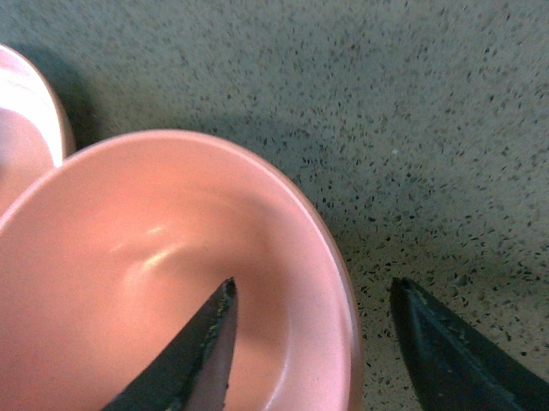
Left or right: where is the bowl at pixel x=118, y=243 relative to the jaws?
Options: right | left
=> left
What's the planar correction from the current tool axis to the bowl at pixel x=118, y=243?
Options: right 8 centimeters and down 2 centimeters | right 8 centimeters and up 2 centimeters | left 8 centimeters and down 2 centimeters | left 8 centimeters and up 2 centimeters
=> left 8 centimeters and down 2 centimeters
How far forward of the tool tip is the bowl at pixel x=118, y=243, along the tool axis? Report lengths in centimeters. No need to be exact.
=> 5 centimeters.
